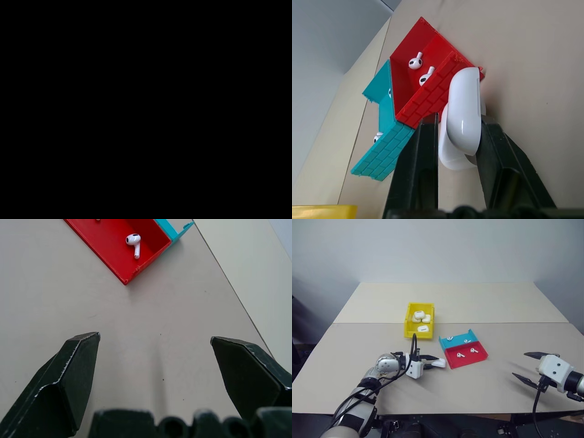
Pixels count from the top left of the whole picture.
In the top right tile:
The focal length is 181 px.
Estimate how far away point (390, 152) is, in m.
0.166
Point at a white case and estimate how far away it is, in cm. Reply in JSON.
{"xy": [461, 116], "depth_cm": 7.7}
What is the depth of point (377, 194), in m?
0.174
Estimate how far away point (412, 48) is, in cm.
25.4
